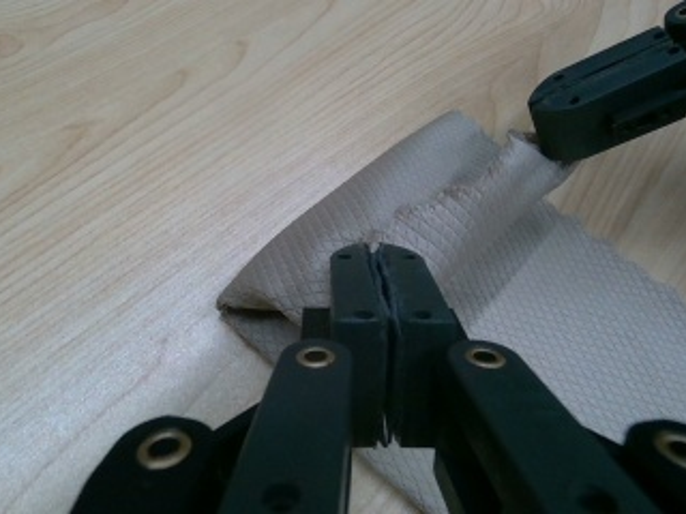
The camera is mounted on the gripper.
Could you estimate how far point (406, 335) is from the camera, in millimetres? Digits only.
77
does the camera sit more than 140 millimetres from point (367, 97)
yes
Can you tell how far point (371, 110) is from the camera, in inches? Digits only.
8.1
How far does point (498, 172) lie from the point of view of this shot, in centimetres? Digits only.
13.4
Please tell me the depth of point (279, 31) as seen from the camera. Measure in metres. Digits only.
0.223
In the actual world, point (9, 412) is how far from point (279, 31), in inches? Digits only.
7.5
